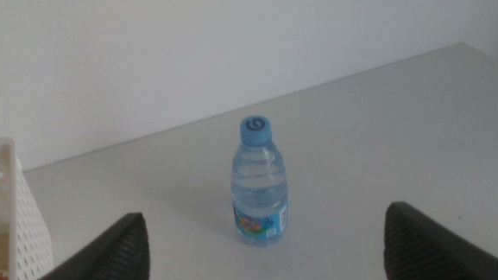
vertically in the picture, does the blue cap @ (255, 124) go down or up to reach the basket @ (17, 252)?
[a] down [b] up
a
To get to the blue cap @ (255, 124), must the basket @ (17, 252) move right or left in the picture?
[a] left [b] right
b
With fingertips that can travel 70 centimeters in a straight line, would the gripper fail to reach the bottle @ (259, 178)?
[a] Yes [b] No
b
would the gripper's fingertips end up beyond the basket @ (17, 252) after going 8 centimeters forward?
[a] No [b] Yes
a
